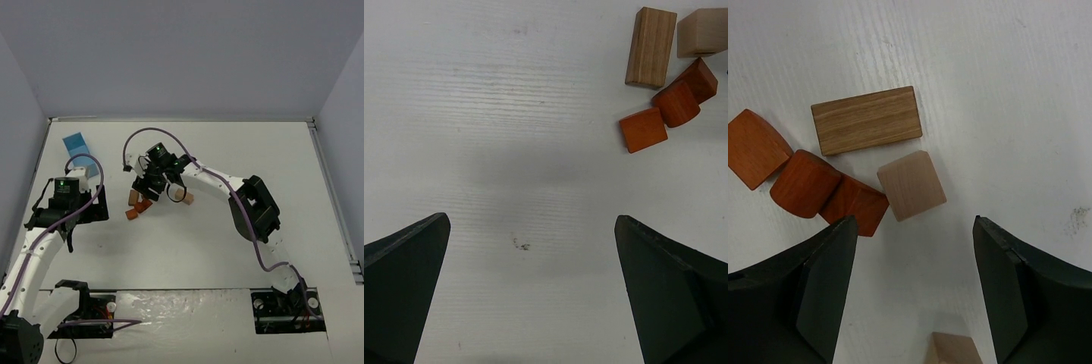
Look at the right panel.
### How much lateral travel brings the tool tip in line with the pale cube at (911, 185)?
Left 1 mm.

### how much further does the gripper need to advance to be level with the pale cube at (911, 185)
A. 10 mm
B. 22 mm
B.

